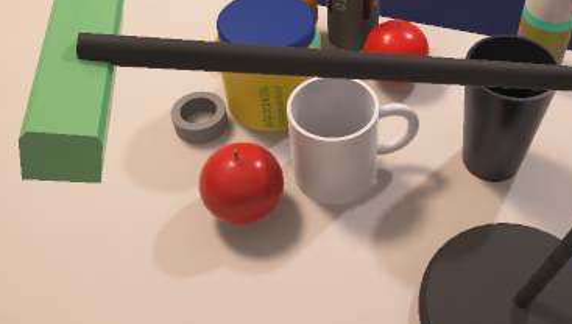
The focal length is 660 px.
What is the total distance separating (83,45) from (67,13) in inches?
0.99

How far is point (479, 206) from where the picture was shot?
21.53 inches

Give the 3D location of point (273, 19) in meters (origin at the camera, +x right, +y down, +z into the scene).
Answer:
(-0.010, -0.121, 0.566)

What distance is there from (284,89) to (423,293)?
20.8 cm

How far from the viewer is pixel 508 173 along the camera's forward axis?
21.74 inches

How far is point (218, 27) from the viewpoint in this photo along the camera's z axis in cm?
56.3

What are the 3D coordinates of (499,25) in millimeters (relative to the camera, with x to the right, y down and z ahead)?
(709, -456, 2114)

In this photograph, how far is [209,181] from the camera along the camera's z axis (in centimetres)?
52.1

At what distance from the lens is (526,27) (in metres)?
0.60

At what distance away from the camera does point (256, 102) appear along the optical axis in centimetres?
58.3

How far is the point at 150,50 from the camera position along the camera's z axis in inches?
10.26

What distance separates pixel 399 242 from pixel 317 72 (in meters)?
0.29

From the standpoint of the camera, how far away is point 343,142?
50.0 cm

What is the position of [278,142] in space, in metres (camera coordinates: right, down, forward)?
(-0.006, -0.018, 0.610)

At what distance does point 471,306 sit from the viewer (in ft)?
1.55
